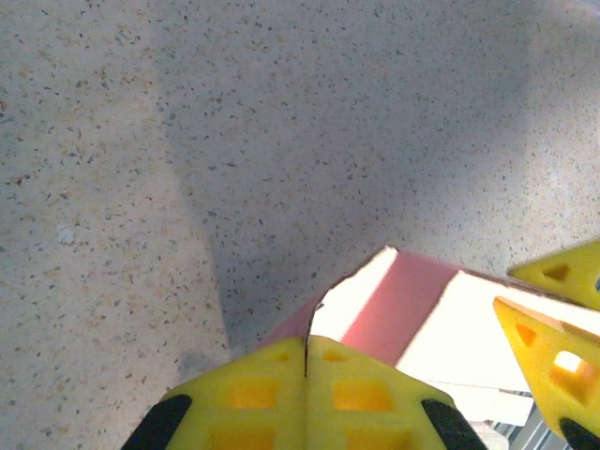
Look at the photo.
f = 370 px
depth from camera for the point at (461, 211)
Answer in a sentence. The distance from the camera to the point at (461, 211) is 293 mm.
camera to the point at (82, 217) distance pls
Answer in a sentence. As far as I can tell, the point at (82, 217) is 180 mm from the camera.
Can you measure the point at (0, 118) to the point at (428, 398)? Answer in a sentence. The point at (0, 118) and the point at (428, 398) are 210 mm apart.
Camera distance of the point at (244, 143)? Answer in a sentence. In this image, the depth of the point at (244, 143) is roughly 219 mm.
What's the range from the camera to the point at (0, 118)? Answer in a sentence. The estimated depth of the point at (0, 118) from the camera is 169 mm.
